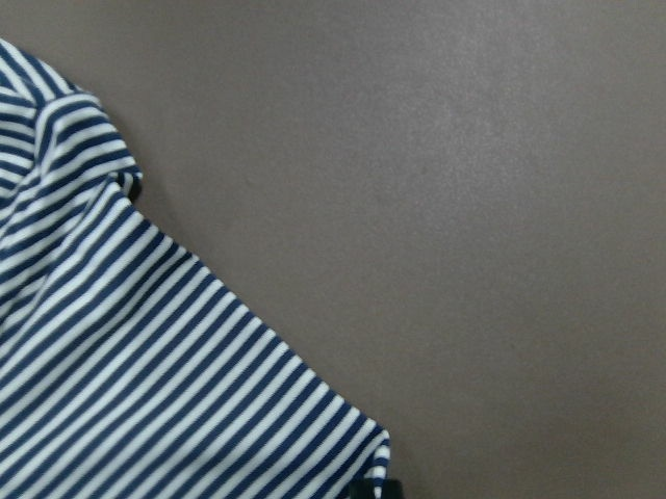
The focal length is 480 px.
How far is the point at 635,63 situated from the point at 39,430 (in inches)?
10.41

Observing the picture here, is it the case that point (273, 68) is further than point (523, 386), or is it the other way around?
point (273, 68)

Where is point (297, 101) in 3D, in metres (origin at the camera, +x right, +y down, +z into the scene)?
(-0.015, -0.059, 0.195)

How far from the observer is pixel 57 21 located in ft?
0.66

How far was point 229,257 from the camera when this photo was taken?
0.609 feet

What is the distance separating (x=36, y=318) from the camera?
16.6 centimetres

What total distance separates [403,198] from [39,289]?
137 millimetres

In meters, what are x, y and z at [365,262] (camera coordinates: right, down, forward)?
(0.012, 0.006, 0.184)

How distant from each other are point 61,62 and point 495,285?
197 mm

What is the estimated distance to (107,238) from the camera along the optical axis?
0.558ft

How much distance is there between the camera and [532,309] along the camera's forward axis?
0.18 m

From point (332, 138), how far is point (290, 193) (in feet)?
0.09

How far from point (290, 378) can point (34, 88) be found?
0.478 ft

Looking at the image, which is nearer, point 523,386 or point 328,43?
point 523,386

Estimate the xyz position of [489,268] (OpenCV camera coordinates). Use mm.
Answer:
(59, 8, 183)

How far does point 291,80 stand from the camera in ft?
0.64

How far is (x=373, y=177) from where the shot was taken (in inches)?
7.46

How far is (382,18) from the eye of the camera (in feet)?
0.66

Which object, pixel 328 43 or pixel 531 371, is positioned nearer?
pixel 531 371

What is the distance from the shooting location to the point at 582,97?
193 millimetres

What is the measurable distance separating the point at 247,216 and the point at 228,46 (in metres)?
0.07
